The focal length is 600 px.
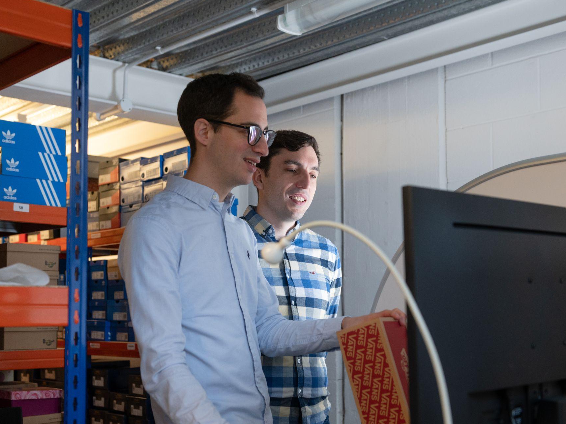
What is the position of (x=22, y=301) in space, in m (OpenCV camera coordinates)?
(-0.62, 0.21, 1.42)

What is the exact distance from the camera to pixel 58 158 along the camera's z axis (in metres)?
2.74

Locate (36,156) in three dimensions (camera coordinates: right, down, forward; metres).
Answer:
(-1.11, -0.25, 2.67)

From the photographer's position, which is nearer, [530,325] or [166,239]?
[530,325]

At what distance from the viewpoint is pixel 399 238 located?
3.17 m

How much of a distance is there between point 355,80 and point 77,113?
1904 millimetres

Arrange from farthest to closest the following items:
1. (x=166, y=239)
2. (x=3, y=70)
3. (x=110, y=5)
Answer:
(x=110, y=5) → (x=3, y=70) → (x=166, y=239)

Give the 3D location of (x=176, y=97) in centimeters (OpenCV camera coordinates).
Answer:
(-67, -72, 377)

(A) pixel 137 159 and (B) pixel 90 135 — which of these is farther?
(B) pixel 90 135

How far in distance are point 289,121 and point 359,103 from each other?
1.91 ft

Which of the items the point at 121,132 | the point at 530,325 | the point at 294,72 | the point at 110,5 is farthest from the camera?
the point at 121,132

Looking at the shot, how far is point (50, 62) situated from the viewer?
174 cm

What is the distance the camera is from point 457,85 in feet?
10.0

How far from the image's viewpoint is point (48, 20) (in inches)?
61.5

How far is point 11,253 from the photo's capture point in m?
2.82

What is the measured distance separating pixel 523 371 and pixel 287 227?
4.80 ft

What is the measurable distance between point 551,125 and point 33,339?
9.01 feet

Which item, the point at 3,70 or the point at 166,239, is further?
the point at 3,70

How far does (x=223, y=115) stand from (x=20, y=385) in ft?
7.57

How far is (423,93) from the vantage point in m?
3.18

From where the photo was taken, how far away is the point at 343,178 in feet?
11.7

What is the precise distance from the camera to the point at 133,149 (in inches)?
206

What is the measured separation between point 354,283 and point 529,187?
48.4 inches
